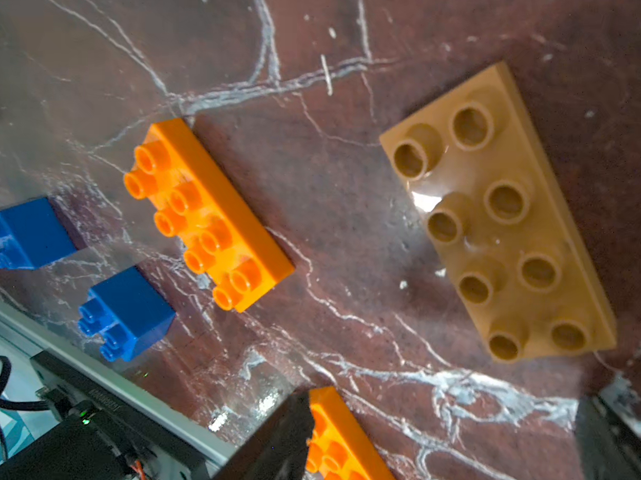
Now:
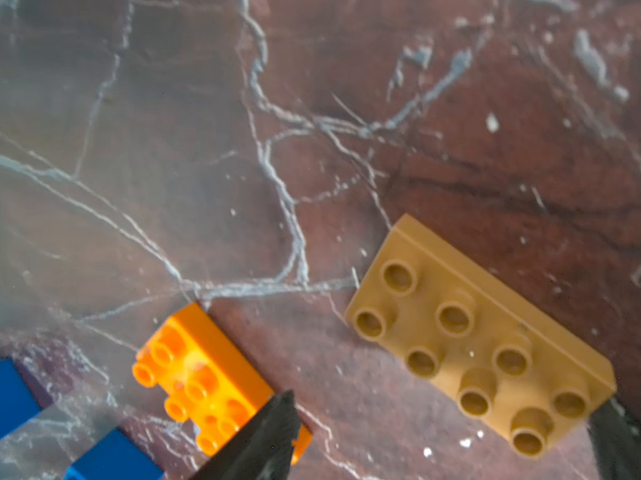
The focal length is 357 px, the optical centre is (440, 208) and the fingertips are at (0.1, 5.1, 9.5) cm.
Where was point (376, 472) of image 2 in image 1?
[355, 309]
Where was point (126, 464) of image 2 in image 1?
[140, 295]
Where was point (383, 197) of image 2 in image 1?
out of view
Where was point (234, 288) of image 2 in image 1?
[213, 97]
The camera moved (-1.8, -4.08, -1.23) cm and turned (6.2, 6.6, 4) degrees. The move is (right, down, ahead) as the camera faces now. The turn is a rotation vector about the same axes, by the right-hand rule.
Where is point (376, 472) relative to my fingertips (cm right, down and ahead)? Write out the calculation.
Same point in image 1: (355, 309)
Lens distortion: small, but non-square pixels can throw off triangulation
Depth ≈ 13.0 cm
Right of the camera ≈ -2.3 cm
Down from the camera ≈ 9.0 cm
From the fingertips = (right, down, depth) − fingertips = (-2.3, 9.0, 13.0) − (0.1, 5.1, 9.5) = (-2.4, 3.9, 3.5) cm
Between the fingers? no
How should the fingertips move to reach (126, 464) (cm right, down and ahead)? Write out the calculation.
Same point in image 1: (140, 295)
Lens distortion: small, but non-square pixels can throw off triangulation
Depth ≈ 16.5 cm
Right of the camera ≈ -14.6 cm
Down from the camera ≈ 11.1 cm
From the fingertips = (right, down, depth) − fingertips = (-14.6, 11.1, 16.5) − (0.1, 5.1, 9.5) = (-14.7, 6.0, 7.0) cm
Between the fingers? no
